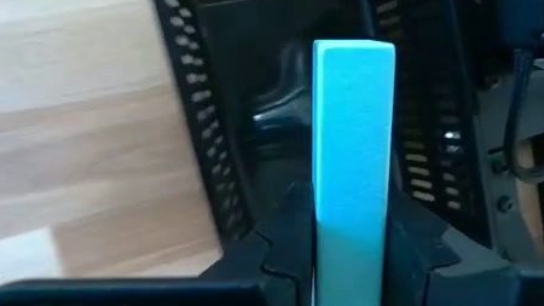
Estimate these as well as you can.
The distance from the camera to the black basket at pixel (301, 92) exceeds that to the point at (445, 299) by 14.0 cm.
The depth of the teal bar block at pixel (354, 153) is 7.4 cm.
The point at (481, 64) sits 16.8 cm from the camera.
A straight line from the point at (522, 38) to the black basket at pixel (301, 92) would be 9.8 cm long.
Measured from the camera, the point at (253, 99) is 19.1 cm away.
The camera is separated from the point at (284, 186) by 20.1 cm.
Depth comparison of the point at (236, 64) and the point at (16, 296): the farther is the point at (236, 64).
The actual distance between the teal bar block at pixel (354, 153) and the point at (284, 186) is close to 12.8 cm.
